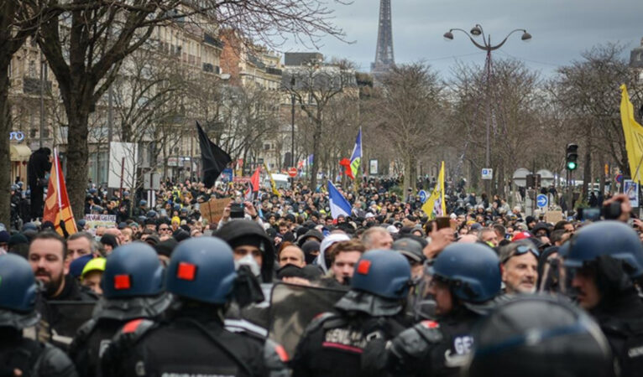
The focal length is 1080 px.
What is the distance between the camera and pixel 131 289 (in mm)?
4445

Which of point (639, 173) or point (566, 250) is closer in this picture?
point (566, 250)

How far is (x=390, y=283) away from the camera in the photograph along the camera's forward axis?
4863 mm

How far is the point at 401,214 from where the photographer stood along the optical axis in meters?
31.2

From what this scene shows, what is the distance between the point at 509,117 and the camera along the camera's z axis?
53.7m

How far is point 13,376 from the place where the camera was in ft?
13.7

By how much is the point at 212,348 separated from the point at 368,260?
1266 mm

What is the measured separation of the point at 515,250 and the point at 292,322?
2.01 metres

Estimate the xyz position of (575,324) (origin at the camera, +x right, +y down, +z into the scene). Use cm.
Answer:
(55, 30, 235)

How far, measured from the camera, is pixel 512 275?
6496 mm

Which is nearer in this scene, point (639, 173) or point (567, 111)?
point (639, 173)

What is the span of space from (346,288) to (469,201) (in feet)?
124

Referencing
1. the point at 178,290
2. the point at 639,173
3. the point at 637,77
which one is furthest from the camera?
the point at 637,77

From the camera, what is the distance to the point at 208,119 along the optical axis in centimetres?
6191

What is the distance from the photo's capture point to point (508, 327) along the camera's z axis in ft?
7.69

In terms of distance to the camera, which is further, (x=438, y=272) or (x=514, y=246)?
(x=514, y=246)

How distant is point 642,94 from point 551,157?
2152 cm

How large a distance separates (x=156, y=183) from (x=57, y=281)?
21141 millimetres

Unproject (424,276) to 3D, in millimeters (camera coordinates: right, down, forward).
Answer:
(468, 403, 4891)

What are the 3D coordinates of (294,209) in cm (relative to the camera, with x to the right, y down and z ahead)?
(-91, 69, 3606)

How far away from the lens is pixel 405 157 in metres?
63.5

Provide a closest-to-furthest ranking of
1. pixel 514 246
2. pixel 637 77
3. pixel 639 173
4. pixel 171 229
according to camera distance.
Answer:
pixel 514 246 < pixel 639 173 < pixel 171 229 < pixel 637 77

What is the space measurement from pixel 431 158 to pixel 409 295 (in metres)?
68.7
